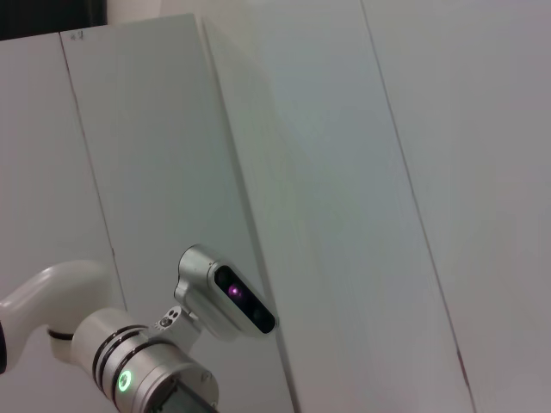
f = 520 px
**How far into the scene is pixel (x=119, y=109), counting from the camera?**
1404 millimeters

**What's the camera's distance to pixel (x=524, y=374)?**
509 millimeters

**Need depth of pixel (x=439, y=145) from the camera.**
538 millimeters

